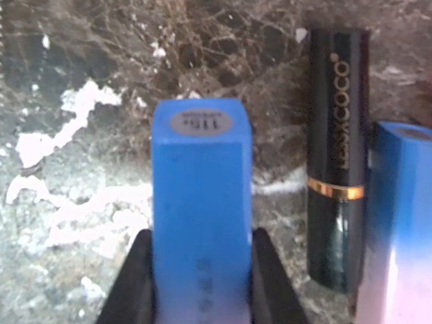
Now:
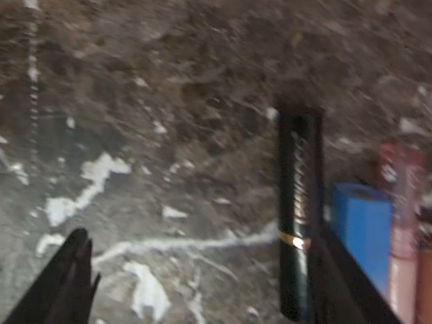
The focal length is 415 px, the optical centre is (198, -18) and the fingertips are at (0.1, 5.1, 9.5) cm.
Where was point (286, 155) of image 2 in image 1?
[320, 84]
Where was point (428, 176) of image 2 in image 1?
out of view
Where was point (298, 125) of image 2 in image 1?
[340, 44]
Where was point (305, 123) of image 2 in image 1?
[348, 43]
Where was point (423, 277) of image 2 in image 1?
out of view
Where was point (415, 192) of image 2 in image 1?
out of view
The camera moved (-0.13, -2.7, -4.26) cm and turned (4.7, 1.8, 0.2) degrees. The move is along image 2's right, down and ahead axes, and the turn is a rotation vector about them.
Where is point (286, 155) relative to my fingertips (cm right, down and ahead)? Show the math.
Match in image 1: (320, 84)
Lens distortion: small, but non-square pixels can throw off triangulation
Depth by eye ≈ 17.9 cm
Right of the camera ≈ 3.8 cm
Down from the camera ≈ 7.0 cm
Offset = (right, down, depth) - fingertips = (3.8, 7.0, 17.9) - (0.1, 5.1, 9.5) = (3.7, 1.9, 8.4) cm
If I closed now, would that point be between the fingertips? no
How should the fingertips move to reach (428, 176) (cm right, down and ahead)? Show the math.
Match in image 1: out of view, so can't triangulate
Depth by eye ≈ 19.9 cm
Right of the camera ≈ 11.0 cm
Down from the camera ≈ 8.7 cm
Offset = (right, down, depth) - fingertips = (11.0, 8.7, 19.9) - (0.1, 5.1, 9.5) = (10.9, 3.6, 10.4) cm
If I closed now, would that point be between the fingertips? no
